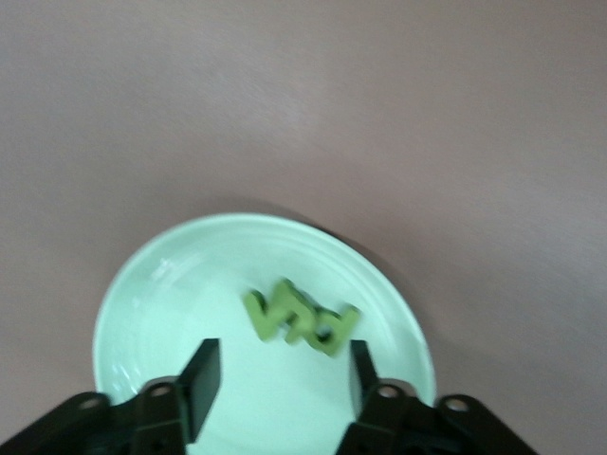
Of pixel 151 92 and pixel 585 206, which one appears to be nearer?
pixel 585 206

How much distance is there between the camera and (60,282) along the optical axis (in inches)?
9.95

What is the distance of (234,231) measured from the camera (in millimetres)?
210

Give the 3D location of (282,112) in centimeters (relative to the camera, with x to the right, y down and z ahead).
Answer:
(-1.4, -6.8, 21.0)

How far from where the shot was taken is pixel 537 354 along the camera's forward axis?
0.209 metres

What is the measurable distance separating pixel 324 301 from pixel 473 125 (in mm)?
127

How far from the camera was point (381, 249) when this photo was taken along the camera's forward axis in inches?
8.39

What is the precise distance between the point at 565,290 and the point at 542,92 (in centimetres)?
10.7

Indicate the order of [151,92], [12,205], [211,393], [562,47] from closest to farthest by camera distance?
[211,393]
[562,47]
[151,92]
[12,205]

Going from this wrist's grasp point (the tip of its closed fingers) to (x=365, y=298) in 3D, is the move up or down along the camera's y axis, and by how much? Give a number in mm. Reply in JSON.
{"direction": "up", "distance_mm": 25}

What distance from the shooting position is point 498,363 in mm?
213

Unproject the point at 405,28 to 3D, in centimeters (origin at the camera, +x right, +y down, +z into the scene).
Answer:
(5.2, -10.7, 19.2)

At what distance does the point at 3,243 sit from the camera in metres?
0.255

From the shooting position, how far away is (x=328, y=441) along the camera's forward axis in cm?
23.1

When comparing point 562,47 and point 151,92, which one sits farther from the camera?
point 151,92

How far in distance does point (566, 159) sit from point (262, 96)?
167 mm

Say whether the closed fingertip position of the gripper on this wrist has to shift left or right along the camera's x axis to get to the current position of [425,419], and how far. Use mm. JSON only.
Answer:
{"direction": "right", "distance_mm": 45}

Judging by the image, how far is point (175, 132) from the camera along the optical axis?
0.727ft

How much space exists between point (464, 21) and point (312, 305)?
0.172m

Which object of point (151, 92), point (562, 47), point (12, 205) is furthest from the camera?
point (12, 205)

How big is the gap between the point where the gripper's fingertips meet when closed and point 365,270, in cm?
6.7

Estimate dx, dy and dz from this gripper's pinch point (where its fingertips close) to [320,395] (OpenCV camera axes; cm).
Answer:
(1.9, 4.0, 6.3)

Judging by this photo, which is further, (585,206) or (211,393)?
(585,206)

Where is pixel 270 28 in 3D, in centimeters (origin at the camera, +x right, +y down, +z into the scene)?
(-2.0, -11.3, 20.3)

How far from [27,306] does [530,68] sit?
1.151 ft

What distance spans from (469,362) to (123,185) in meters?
0.239

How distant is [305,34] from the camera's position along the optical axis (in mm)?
200
